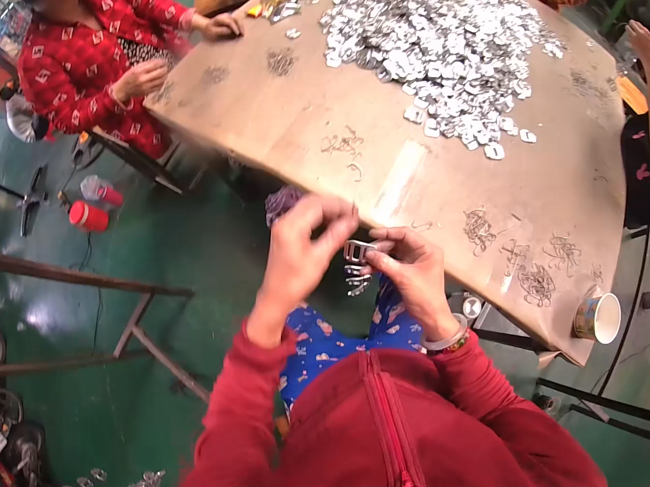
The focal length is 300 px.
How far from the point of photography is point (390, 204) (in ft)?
1.620

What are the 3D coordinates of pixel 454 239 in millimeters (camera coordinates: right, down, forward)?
(223, -8, 474)

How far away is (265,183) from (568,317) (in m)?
1.213

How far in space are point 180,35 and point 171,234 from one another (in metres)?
0.970

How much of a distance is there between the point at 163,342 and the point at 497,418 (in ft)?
4.727

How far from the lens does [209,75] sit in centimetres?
59.6

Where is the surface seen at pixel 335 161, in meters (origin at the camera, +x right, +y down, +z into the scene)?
(0.020, -0.148, 0.519)

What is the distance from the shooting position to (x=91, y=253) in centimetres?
135.6

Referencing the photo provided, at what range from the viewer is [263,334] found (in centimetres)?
29.9

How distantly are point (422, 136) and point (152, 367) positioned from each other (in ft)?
4.732

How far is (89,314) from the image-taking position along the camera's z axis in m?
1.278

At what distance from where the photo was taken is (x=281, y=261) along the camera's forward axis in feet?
0.903

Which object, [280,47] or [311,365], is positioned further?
[280,47]

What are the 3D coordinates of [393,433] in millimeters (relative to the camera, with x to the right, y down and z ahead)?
(71, 192, 249)

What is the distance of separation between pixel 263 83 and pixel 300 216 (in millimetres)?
456

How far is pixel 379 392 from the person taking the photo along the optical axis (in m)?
0.293

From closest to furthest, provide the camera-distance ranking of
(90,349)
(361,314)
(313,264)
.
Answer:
(313,264)
(361,314)
(90,349)

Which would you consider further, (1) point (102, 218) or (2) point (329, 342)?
(1) point (102, 218)

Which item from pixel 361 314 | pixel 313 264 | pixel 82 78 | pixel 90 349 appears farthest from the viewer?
pixel 90 349

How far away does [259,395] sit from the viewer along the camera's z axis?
32.4 cm

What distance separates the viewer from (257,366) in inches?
12.43

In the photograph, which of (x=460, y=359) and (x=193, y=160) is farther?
(x=193, y=160)

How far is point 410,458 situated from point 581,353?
0.493m
